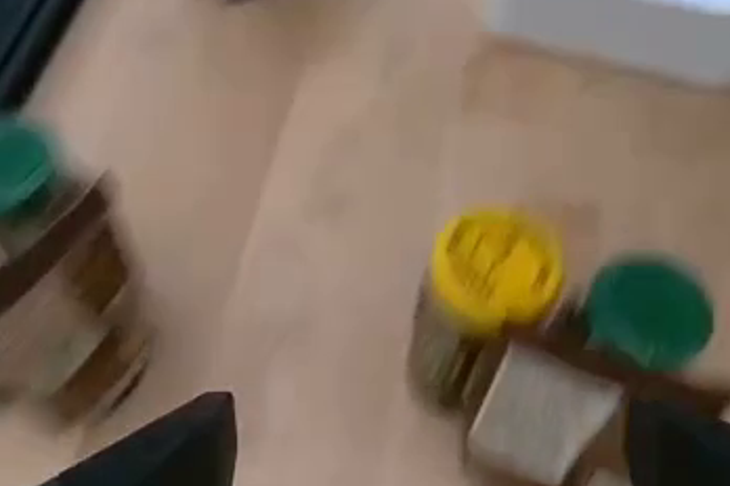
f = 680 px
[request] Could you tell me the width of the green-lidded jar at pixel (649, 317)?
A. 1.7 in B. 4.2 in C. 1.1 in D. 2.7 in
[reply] A. 1.7 in
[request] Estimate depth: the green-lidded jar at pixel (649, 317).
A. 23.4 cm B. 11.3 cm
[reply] A. 23.4 cm
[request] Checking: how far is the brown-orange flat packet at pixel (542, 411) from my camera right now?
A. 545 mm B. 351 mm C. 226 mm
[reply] C. 226 mm
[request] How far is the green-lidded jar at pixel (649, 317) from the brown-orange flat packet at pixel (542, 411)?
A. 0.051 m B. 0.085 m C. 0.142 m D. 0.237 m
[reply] A. 0.051 m
